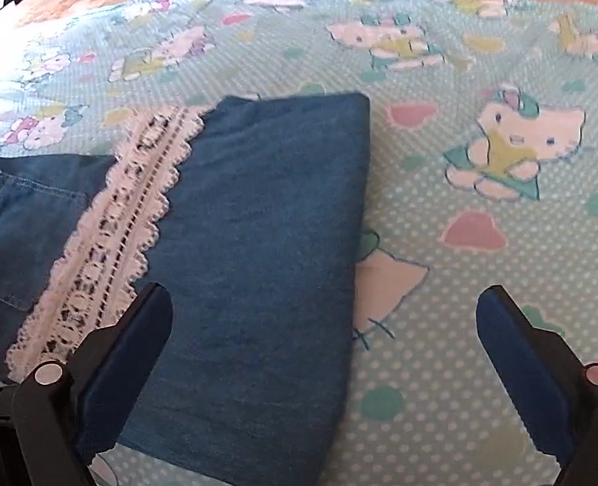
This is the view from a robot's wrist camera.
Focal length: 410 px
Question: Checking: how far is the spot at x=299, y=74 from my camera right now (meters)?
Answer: 0.329 m from the camera.

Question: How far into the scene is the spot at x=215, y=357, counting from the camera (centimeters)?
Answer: That's 18.8 cm.

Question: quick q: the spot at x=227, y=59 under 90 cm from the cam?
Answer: yes

